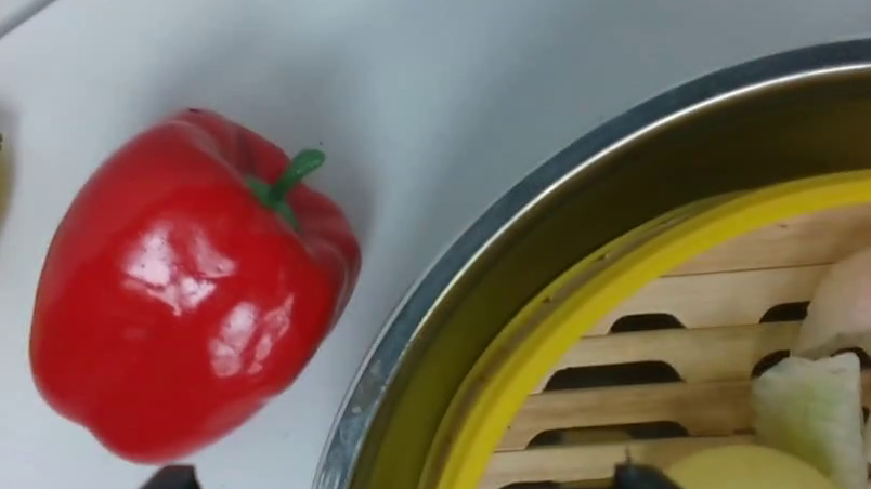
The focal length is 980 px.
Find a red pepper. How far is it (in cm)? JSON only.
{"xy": [204, 253], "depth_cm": 22.5}
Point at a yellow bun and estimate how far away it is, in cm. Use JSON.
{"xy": [757, 488], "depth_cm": 21.9}
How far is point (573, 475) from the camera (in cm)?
25.4
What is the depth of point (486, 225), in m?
0.223
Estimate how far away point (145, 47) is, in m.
0.299
